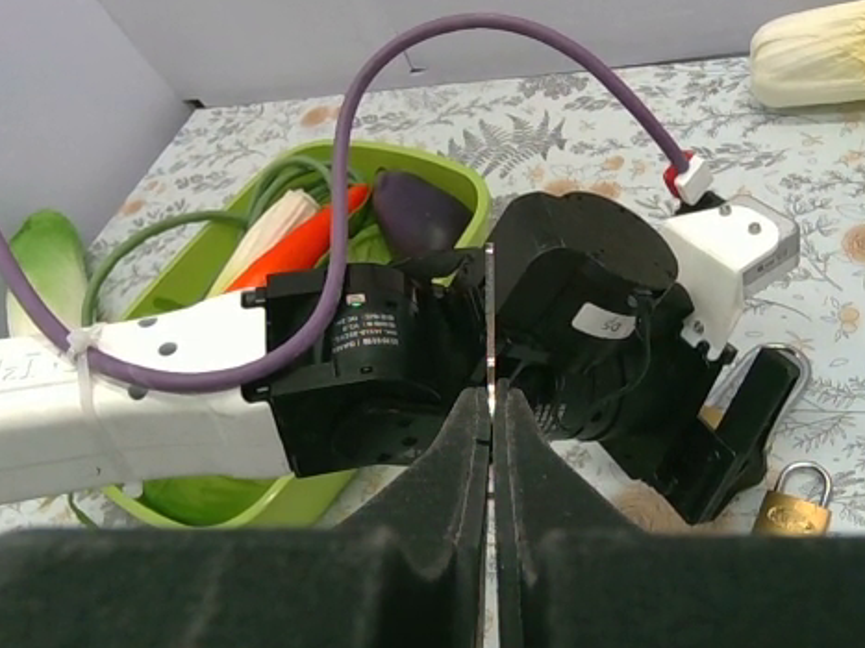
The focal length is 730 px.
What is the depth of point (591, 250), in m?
0.27
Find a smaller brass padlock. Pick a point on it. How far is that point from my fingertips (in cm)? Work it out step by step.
Where the fingertips would meet: at (494, 403), depth ≈ 14.9 cm
Smaller brass padlock: at (786, 515), depth ≈ 41.7 cm
Forward = object depth - fingertip depth = 41.7 - 14.9 = 26.8 cm
Right of the fingertips ≈ 16.6 cm
Down from the fingertips ≈ 9.9 cm
Total distance = √(forward² + right² + down²) = √(26.8² + 16.6² + 9.9²) = 33.0 cm
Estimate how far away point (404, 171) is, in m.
0.64
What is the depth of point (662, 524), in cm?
44.9
